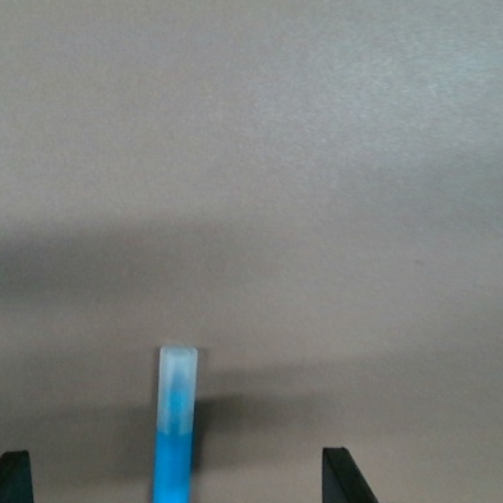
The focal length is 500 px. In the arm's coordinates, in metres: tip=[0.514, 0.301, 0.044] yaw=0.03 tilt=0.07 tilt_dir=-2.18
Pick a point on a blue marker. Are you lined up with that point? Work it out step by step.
Blue marker: at (179, 361)
Spot straight below the gripper: (186, 410)
Gap right in the picture ~ -0.002 m
Gap up in the picture ~ 0.019 m
Picture right, in the arm's axes = (cos(yaw), sin(yaw)) = (cos(0.03), sin(0.03)) = (1.000, 0.030)
Picture up, in the arm's axes = (-sin(yaw), cos(yaw)) = (-0.030, 1.000)
Move = gap right * picture right + gap up * picture up = -0.002 * (1.000, 0.030) + 0.019 * (-0.030, 1.000) = (-0.003, 0.019) m
Target = tip + move = (0.514, 0.301) + (-0.003, 0.019) = (0.511, 0.320) m
Length of the move = sqrt((-0.003)**2 + 0.019**2) = 0.019 m
Lined up (within 0.02 m)? 0.019 < 0.02, so yes
